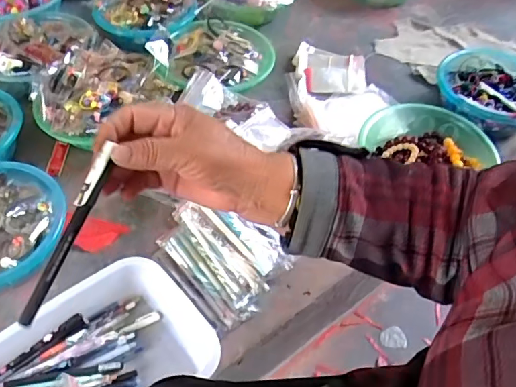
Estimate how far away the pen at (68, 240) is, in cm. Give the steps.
Edge pixels: (114, 142), (22, 326)
Physical span across the line of sight ≈ 14.4 cm
Span in the image = sqrt((114 - 22)^2 + (326 - 142)^2) = 206 px
Focal length ≈ 500 px
Distance from the camera = focal length * physical span / span in the image = 500 * 14.4 / 206 = 35.0 cm
